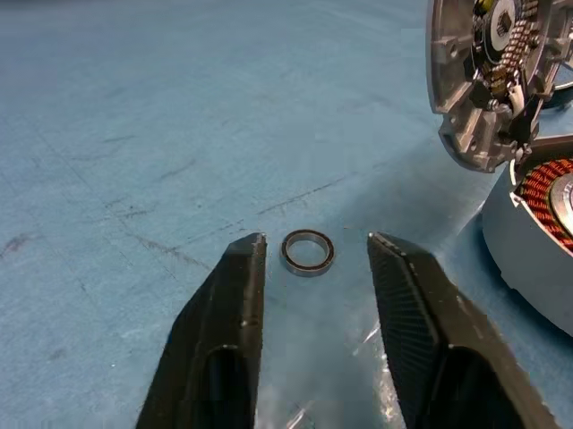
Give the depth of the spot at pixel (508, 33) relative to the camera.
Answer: Approximately 0.115 metres
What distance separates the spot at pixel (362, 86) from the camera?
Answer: Approximately 0.239 metres
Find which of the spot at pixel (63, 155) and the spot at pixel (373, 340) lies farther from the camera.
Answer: The spot at pixel (63, 155)
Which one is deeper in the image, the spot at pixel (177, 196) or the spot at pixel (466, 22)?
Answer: The spot at pixel (177, 196)
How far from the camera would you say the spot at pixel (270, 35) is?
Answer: Approximately 0.300 metres
